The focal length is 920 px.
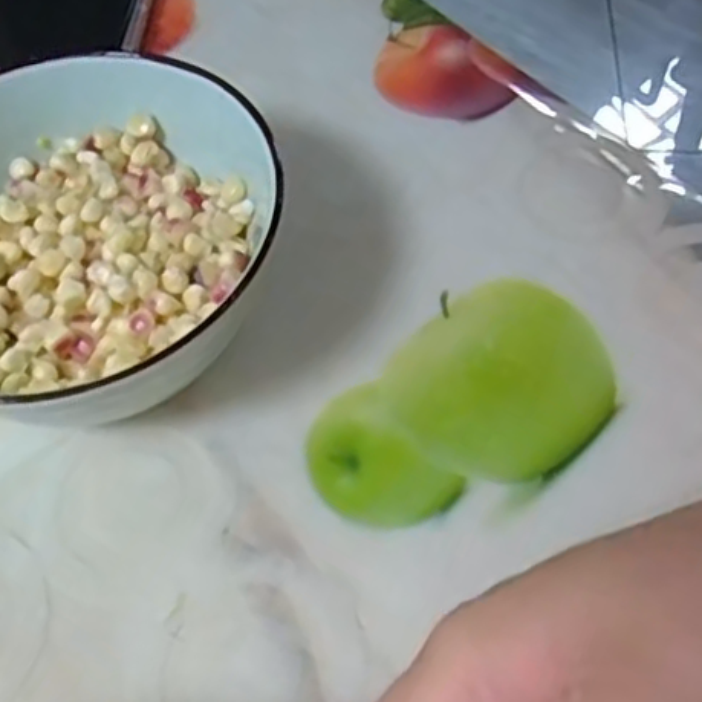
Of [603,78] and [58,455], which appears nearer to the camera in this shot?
[58,455]

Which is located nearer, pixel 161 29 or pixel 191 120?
pixel 191 120

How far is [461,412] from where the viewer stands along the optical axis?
11.24 inches

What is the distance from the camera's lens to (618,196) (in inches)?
13.11

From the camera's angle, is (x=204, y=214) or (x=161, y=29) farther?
(x=161, y=29)

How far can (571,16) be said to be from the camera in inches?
62.73

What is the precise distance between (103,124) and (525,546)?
0.611 feet

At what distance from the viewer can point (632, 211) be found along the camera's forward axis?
1.080 ft

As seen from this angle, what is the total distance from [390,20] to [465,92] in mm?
53

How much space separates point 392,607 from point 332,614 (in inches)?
0.63

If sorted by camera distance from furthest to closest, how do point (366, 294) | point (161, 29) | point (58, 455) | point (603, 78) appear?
point (603, 78)
point (161, 29)
point (366, 294)
point (58, 455)

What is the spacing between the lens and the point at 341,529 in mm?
270

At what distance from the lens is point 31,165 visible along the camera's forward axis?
29.7 centimetres

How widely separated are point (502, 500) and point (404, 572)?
1.37 inches

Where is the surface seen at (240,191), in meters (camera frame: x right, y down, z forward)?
(-0.034, -0.049, 0.280)

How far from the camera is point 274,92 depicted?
36.1 centimetres

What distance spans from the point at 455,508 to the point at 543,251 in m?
0.10

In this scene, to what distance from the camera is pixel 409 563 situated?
0.27m

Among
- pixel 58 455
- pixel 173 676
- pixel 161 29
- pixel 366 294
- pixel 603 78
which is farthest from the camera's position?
pixel 603 78

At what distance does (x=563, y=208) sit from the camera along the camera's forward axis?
1.077 ft

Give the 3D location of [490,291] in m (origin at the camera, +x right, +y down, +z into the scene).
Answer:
(0.046, -0.021, 0.307)

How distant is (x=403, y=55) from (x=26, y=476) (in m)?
0.22

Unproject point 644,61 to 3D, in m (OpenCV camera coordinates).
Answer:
(0.514, -0.506, 1.561)
